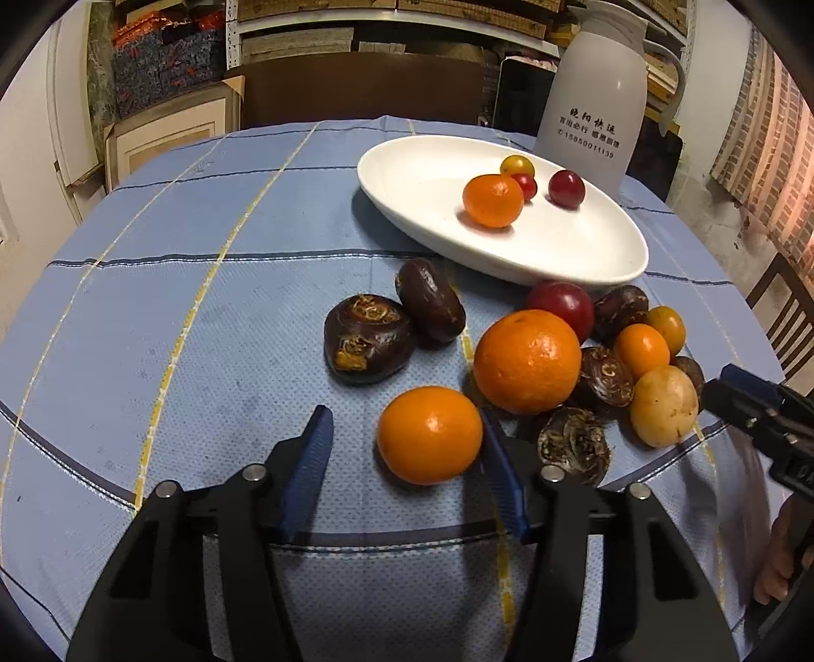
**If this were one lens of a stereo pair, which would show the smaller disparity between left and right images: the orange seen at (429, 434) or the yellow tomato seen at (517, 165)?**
The yellow tomato

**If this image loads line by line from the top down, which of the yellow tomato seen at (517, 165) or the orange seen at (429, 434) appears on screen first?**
The yellow tomato

